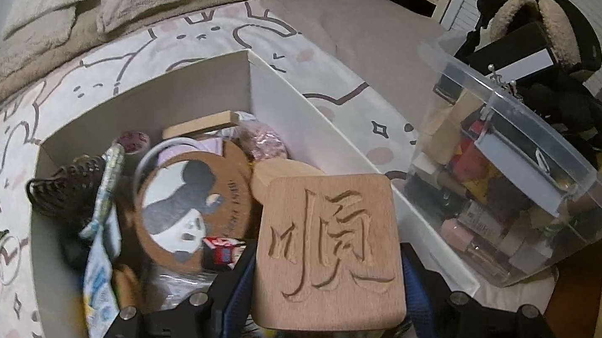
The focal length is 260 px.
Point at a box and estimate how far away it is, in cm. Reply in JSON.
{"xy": [234, 80], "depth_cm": 26.4}
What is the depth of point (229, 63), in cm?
24.4
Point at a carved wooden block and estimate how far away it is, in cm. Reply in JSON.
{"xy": [329, 272], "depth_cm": 9.8}
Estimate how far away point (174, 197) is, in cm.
17.0
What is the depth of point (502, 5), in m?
0.209
